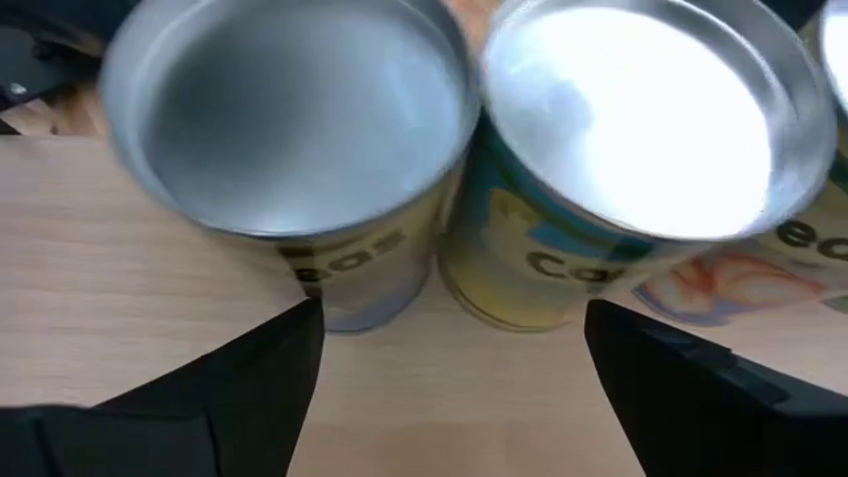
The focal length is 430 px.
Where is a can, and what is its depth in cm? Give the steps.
Location: (293, 106)
Edges: (125, 166), (457, 166)
Span in pixels = 457 − 125 = 332 px
Actual span ≈ 6.7 cm
Depth = focal length × actual span / span in pixels = 430 × 6.7 / 332 = 8.7 cm
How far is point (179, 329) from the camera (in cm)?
16.9
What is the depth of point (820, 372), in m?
0.171
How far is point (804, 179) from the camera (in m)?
0.082
